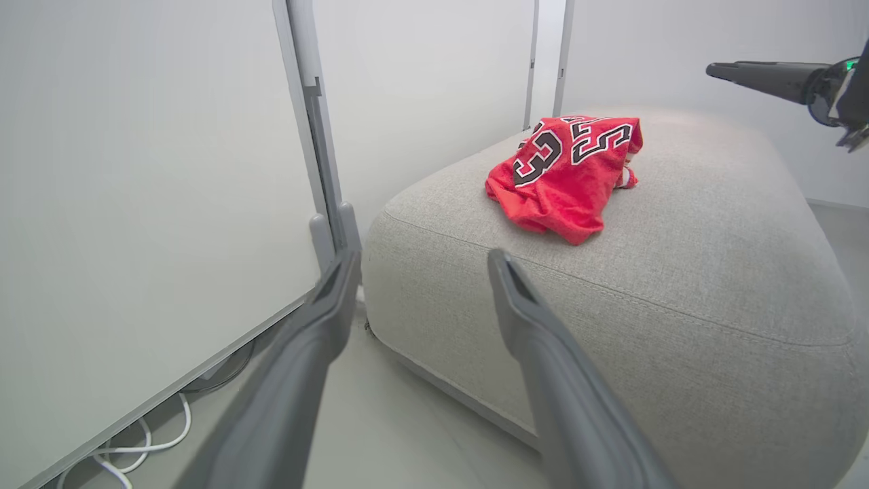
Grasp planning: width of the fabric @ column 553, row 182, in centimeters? Just about 15.8 cm.
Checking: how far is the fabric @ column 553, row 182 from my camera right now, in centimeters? That's 37.4 cm.
